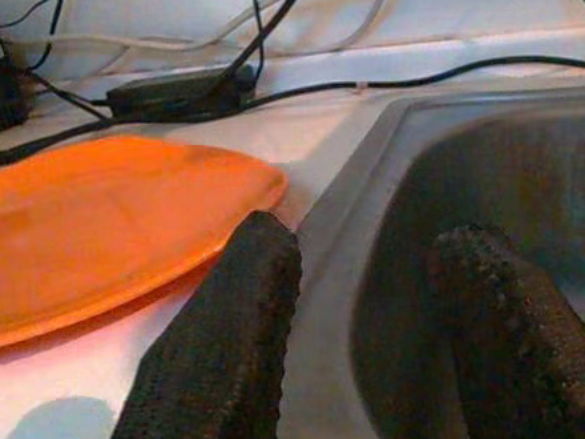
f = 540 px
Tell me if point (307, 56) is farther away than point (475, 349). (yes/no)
Yes

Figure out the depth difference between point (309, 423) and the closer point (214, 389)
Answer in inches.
2.7 inches

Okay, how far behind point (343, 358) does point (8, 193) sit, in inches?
7.2 inches

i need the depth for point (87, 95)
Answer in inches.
23.4 inches

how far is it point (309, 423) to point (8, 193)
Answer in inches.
11.4 inches

